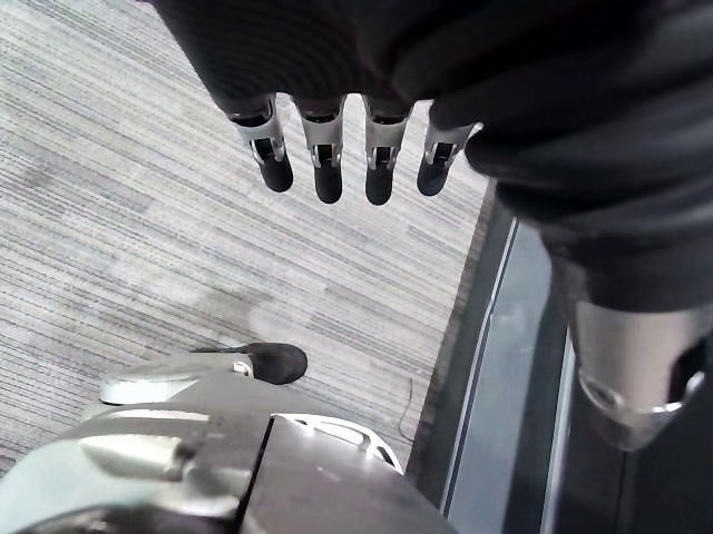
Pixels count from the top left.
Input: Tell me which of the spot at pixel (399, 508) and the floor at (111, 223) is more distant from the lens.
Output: floor at (111, 223)
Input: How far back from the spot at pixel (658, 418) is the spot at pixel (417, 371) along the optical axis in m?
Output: 0.560
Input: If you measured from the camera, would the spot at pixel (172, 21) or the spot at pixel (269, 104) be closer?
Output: spot at pixel (172, 21)
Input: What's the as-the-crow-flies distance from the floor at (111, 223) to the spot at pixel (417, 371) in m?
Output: 0.564
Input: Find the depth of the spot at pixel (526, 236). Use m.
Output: 0.612
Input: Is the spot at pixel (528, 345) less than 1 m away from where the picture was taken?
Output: yes
